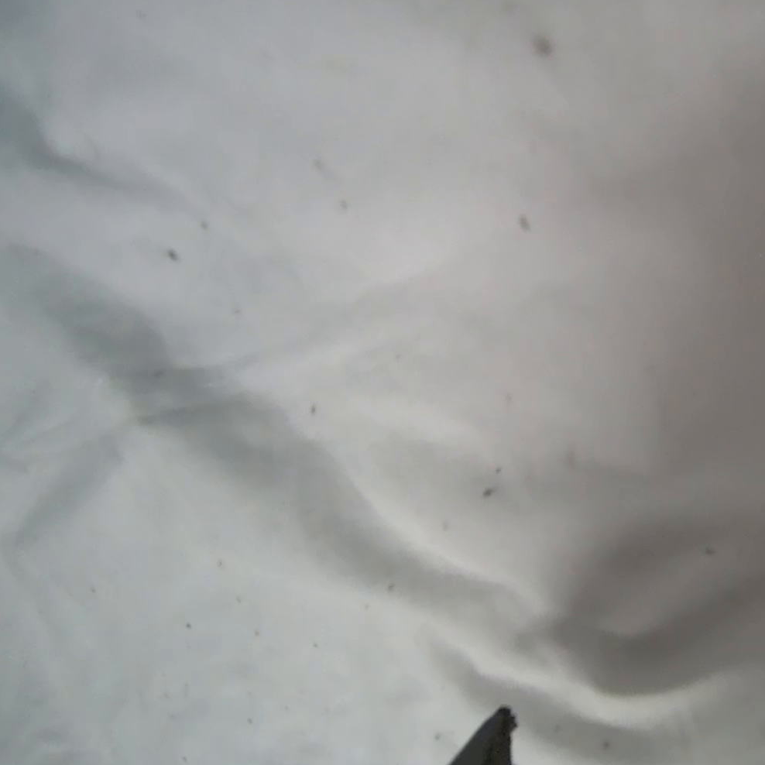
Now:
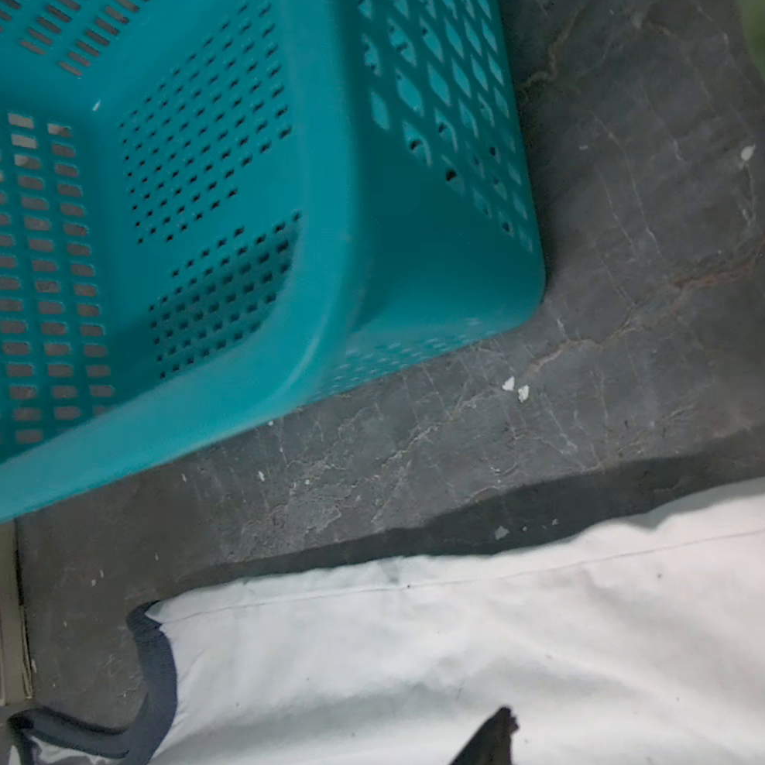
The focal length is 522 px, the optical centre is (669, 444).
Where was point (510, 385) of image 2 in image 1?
out of view
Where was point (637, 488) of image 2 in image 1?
out of view
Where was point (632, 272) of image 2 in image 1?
out of view
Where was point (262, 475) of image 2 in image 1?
out of view
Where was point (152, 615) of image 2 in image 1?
out of view
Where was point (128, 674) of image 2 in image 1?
out of view
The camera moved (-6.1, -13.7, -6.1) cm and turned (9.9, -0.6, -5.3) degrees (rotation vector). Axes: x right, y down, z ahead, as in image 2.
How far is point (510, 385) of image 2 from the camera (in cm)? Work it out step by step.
In image 1: out of view, so can't triangulate
Depth by eye ~ 19.5 cm
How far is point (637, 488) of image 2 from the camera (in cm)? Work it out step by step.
In image 1: out of view, so can't triangulate
Depth by eye ~ 17.5 cm
